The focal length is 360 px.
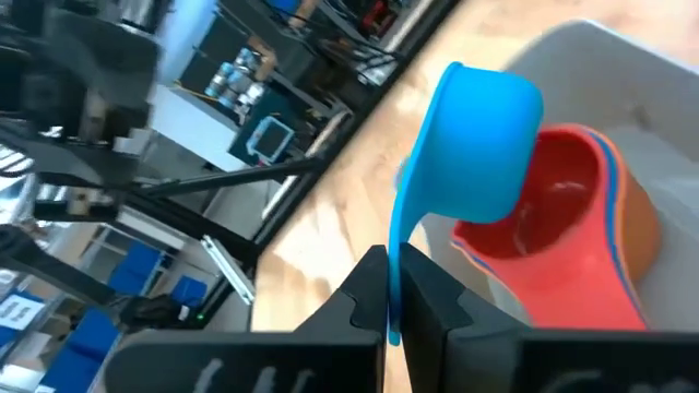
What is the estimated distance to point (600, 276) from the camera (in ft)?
0.408

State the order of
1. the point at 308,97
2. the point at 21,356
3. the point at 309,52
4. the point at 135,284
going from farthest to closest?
1. the point at 135,284
2. the point at 21,356
3. the point at 308,97
4. the point at 309,52

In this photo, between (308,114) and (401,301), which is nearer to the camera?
(401,301)

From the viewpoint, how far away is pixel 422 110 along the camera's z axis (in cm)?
44.6

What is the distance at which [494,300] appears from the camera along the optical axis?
22.1 cm

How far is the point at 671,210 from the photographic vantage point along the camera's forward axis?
16.9cm

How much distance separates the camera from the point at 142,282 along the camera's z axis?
3.487 metres

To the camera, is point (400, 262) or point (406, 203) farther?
point (406, 203)

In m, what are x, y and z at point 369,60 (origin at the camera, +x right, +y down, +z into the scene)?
(0.029, -0.228, 0.582)

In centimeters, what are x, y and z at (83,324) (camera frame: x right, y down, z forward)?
(-208.7, 97.8, 271.9)

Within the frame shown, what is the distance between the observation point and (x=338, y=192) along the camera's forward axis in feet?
1.716

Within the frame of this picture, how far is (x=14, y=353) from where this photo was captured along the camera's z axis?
2.501 meters

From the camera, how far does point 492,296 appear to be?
0.224m

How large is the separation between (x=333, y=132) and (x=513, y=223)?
1.569 feet

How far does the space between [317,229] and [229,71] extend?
225.0 cm

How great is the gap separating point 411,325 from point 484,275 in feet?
0.565

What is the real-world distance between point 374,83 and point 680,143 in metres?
0.457
